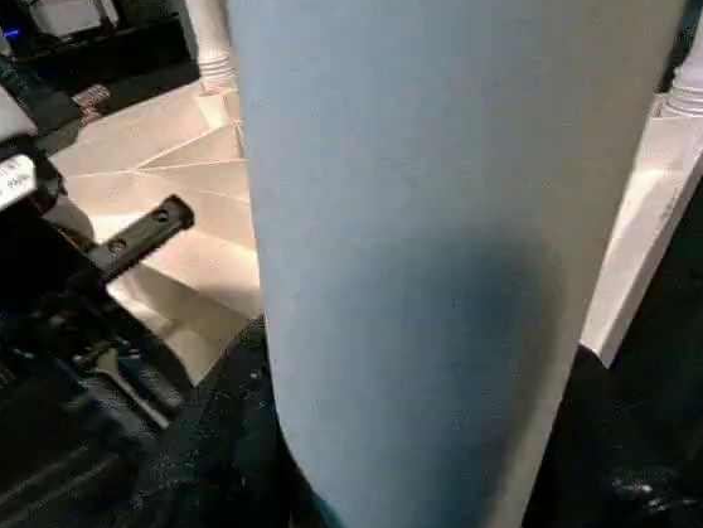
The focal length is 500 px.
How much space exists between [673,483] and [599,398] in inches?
0.62

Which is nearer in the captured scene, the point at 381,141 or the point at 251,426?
the point at 381,141

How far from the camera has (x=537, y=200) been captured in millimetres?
47

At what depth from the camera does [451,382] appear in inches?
2.16

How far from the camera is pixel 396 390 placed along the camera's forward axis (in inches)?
2.20

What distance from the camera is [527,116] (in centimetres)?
4.2

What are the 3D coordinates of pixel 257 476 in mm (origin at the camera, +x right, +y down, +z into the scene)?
(-13, 29, 66)

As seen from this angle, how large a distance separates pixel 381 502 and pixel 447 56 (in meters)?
0.054

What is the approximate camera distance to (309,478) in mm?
68

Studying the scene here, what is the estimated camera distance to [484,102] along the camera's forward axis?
0.137 feet

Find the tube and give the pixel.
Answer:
(449,227)

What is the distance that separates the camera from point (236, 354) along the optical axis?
0.268 ft

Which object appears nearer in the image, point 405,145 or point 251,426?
point 405,145

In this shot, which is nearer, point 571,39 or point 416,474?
point 571,39

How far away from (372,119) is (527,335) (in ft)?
0.094

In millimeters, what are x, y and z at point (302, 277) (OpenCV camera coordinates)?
(-5, 2, 55)

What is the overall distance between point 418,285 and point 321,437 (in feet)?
0.086

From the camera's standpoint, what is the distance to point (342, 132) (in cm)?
4.6
